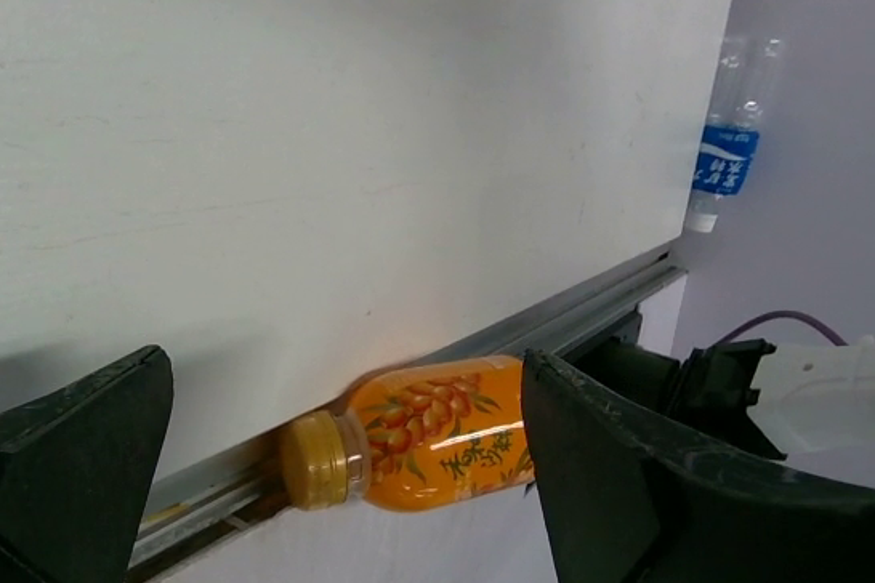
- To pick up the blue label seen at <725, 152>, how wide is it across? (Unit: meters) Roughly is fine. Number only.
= 0.05
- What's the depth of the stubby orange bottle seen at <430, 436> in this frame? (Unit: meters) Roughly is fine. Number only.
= 0.26
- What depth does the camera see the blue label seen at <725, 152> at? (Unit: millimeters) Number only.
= 670
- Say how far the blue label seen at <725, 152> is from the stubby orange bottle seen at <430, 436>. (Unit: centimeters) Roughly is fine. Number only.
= 58
